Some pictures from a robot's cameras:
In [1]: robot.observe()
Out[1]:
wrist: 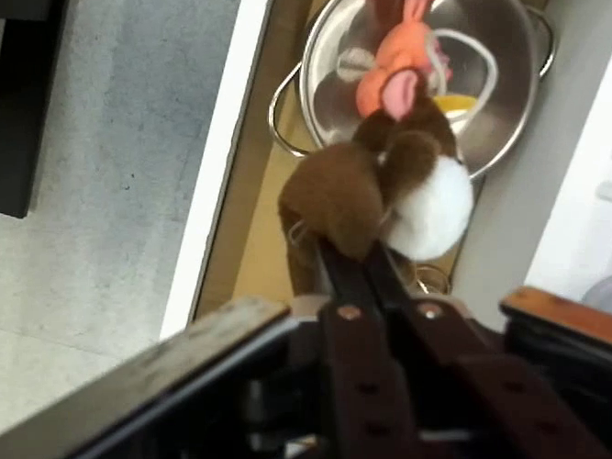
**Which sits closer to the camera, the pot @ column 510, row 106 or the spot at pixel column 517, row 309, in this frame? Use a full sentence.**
In the comparison between the pot @ column 510, row 106 and the spot at pixel column 517, row 309, the closer to the camera is the spot at pixel column 517, row 309.

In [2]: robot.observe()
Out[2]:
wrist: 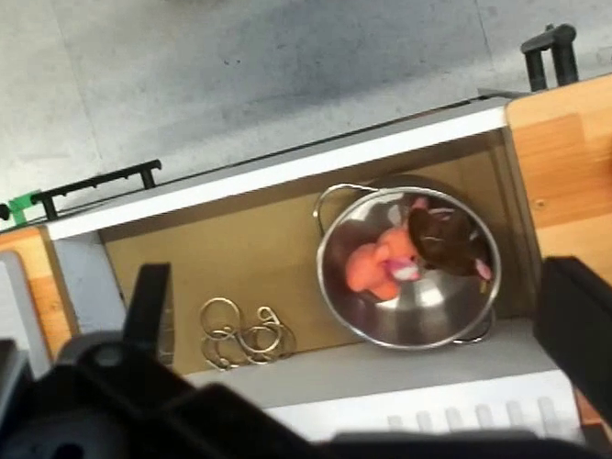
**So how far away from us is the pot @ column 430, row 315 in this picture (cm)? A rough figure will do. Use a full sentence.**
The pot @ column 430, row 315 is at a depth of 50 cm.

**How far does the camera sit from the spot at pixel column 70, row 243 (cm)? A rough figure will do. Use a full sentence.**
The depth of the spot at pixel column 70, row 243 is 50 cm.

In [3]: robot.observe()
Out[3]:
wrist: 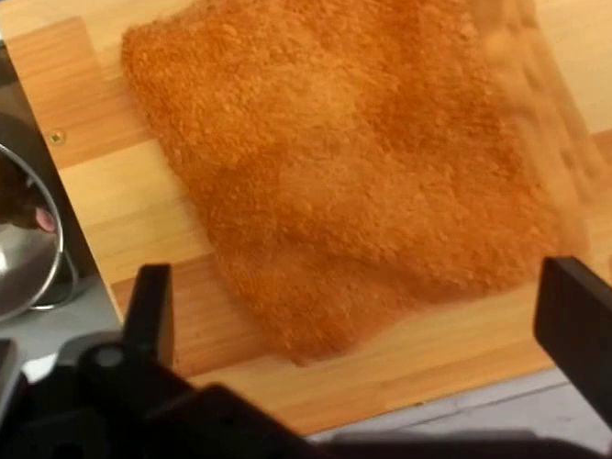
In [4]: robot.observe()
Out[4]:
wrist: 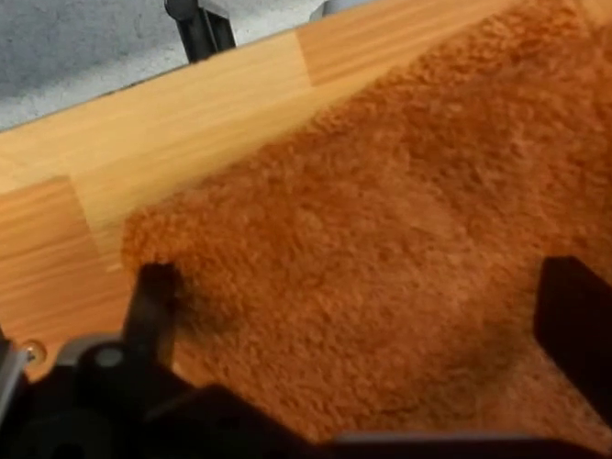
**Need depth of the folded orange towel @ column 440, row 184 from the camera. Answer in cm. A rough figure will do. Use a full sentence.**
Seen from the camera, the folded orange towel @ column 440, row 184 lies at a depth of 16 cm.

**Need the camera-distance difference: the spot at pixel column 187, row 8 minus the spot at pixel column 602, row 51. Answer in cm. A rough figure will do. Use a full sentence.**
With the spot at pixel column 602, row 51 set to zero depth, the spot at pixel column 187, row 8 sits at 16 cm.

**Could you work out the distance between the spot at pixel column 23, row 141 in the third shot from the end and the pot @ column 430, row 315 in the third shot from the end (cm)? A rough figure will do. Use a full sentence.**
The pot @ column 430, row 315 in the third shot from the end lies at a distance from the spot at pixel column 23, row 141 in the third shot from the end of about 85 cm.

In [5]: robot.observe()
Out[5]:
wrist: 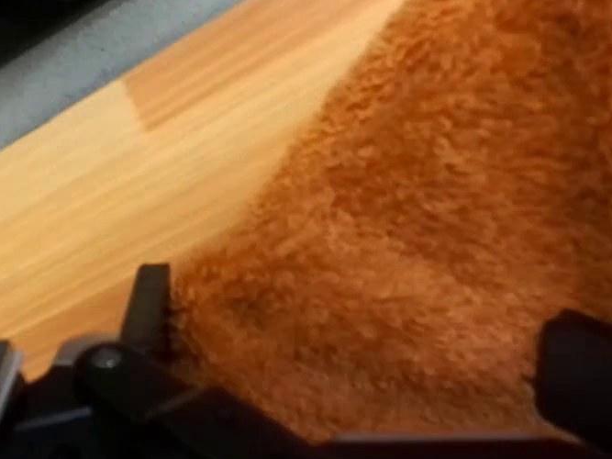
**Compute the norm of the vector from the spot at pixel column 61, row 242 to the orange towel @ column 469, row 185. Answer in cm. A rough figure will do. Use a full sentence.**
The straight-line distance between the spot at pixel column 61, row 242 and the orange towel @ column 469, row 185 is 10 cm.

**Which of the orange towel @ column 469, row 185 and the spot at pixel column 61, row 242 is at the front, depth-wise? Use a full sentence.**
Between the spot at pixel column 61, row 242 and the orange towel @ column 469, row 185, the nearer to the camera turns out to be the orange towel @ column 469, row 185.

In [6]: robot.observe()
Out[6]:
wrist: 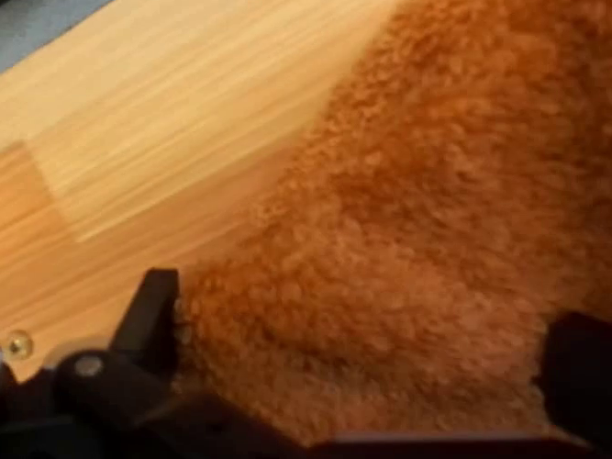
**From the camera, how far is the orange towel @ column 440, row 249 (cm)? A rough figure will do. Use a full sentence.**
The orange towel @ column 440, row 249 has a depth from the camera of 14 cm.

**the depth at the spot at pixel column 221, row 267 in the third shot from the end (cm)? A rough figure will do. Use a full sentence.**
Measured from the camera, the spot at pixel column 221, row 267 in the third shot from the end is 16 cm away.

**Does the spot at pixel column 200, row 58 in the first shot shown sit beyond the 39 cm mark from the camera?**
yes

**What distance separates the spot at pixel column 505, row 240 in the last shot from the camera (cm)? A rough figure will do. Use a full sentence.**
The spot at pixel column 505, row 240 in the last shot sits 14 cm from the camera.

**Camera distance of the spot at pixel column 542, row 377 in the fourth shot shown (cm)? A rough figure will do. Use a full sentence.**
Along the camera's viewing axis, the spot at pixel column 542, row 377 in the fourth shot shown is 17 cm out.

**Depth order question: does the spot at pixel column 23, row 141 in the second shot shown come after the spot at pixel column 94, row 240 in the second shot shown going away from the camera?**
yes

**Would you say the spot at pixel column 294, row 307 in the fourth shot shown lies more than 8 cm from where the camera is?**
yes

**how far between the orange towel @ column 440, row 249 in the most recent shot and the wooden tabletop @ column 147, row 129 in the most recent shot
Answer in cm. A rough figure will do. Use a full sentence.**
Taking depth into account, the orange towel @ column 440, row 249 in the most recent shot and the wooden tabletop @ column 147, row 129 in the most recent shot are 7 cm apart.

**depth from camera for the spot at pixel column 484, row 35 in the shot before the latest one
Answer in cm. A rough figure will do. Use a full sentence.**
The distance between the lens and the spot at pixel column 484, row 35 in the shot before the latest one is 14 cm.

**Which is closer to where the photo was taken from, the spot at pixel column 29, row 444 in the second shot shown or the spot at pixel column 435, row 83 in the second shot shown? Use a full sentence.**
Of the spot at pixel column 29, row 444 in the second shot shown and the spot at pixel column 435, row 83 in the second shot shown, the camera is closer to the spot at pixel column 29, row 444 in the second shot shown.

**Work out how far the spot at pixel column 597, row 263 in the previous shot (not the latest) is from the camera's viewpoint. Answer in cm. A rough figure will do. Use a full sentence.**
The picture puts the spot at pixel column 597, row 263 in the previous shot (not the latest) at a depth of 14 cm.

